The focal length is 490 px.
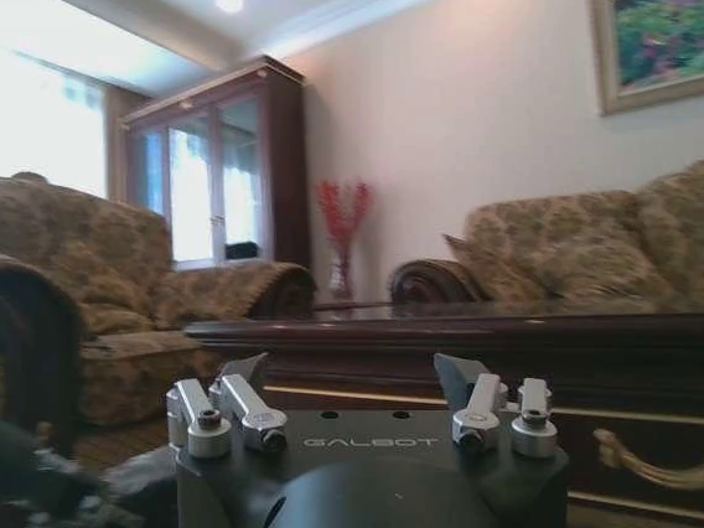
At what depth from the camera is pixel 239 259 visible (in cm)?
310.3

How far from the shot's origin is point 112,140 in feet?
12.797

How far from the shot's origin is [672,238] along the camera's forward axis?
6.667 ft

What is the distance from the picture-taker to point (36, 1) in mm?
2702

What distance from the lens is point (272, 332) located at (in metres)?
0.741

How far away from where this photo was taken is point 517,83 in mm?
2685

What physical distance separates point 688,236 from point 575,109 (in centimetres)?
88.7

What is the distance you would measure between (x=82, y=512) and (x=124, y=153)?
4.121 metres

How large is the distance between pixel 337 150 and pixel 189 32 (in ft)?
4.774

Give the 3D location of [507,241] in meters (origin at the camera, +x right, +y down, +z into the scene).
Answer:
(0.743, -0.110, 2.357)

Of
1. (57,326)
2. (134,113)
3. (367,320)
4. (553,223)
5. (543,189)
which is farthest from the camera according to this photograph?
(134,113)

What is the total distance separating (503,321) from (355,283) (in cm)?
261.1

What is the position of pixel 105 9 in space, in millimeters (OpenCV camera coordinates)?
(-1544, -1602, 2935)

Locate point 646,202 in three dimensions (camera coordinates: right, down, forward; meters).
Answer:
(1.270, -0.266, 2.137)

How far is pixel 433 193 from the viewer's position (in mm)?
2921

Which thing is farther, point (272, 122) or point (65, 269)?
point (272, 122)

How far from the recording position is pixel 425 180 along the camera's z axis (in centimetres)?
294.7

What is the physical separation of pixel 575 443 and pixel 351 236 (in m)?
2.524

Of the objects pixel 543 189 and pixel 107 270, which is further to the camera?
pixel 543 189

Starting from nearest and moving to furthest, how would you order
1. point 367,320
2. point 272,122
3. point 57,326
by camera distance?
1. point 367,320
2. point 57,326
3. point 272,122

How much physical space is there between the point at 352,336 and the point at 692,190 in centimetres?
200.4

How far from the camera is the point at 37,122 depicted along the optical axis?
3.490 m
